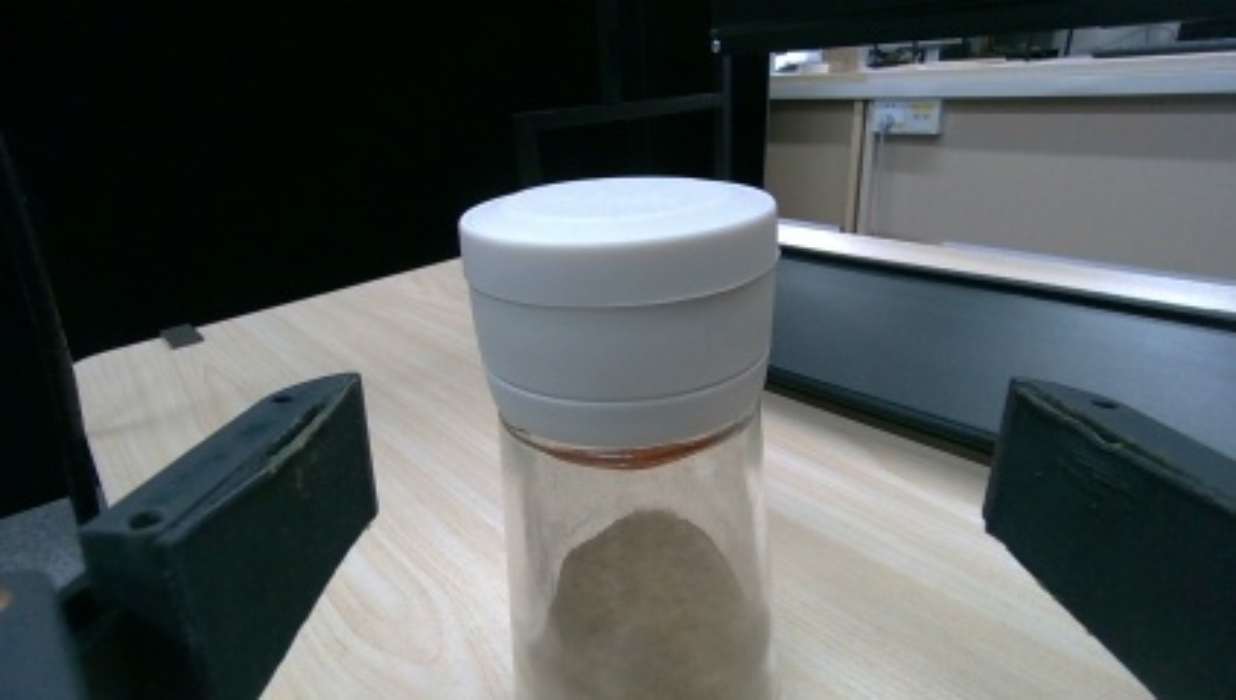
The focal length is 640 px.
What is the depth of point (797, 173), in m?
1.817
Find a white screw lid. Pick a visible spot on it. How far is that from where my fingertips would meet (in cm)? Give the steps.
Where the fingertips would meet: pixel (666, 387), depth ≈ 11.2 cm
White screw lid: pixel (619, 263), depth ≈ 8.9 cm
Forward = object depth − fingertip depth = 8.9 − 11.2 = -2.3 cm
Right of the fingertips ≈ -0.8 cm
Down from the fingertips ≈ -1.9 cm
Distance = √(forward² + right² + down²) = √((-2.3)² + (-0.8)² + (-1.9)²) = 3.1 cm
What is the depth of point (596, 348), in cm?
9.5
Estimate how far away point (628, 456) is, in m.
0.104
